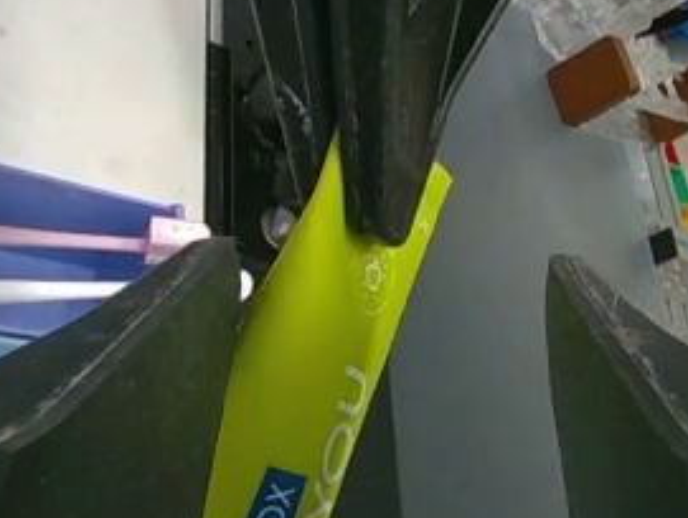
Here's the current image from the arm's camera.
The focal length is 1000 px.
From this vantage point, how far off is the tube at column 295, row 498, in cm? About 15.3 centimetres.
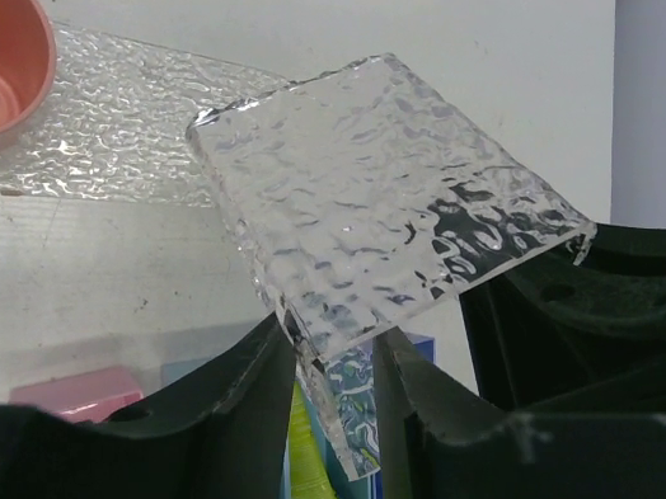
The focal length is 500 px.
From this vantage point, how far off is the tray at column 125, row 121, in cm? About 37.1 centimetres.
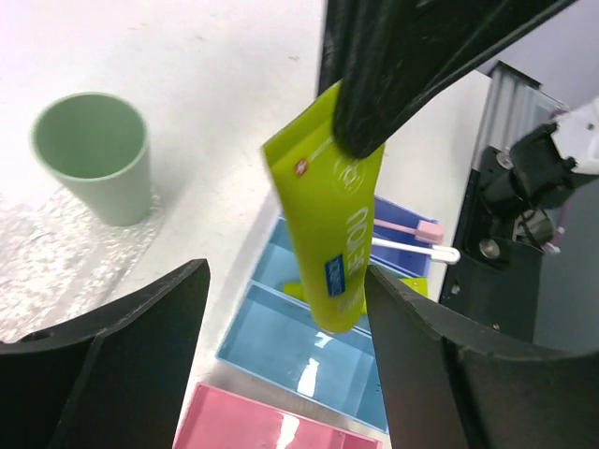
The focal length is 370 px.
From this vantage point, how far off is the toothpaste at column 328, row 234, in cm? About 11.2 centimetres.
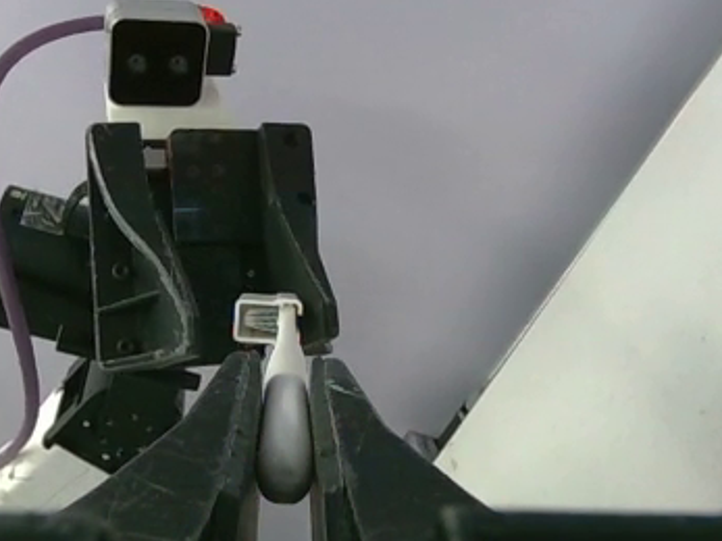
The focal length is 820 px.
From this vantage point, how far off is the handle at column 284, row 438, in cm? About 11.3 centimetres.
